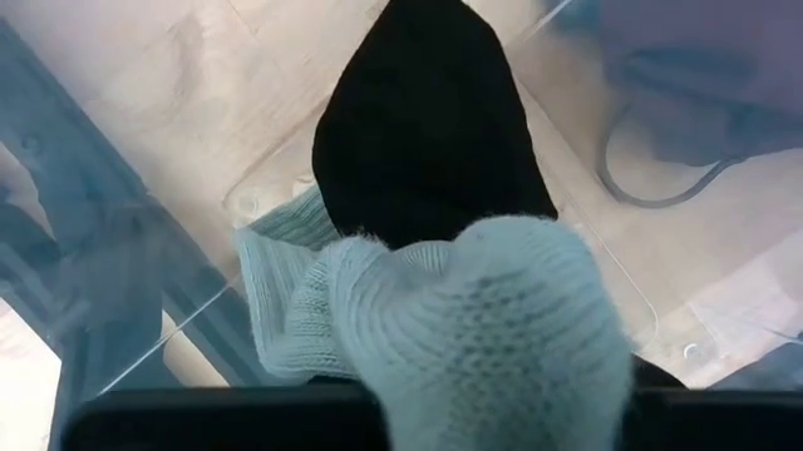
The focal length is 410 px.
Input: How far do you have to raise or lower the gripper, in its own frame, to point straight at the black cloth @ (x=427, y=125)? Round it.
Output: Move 0.04 m up.
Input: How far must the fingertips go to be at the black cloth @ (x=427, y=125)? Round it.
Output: 0.05 m, roughly.
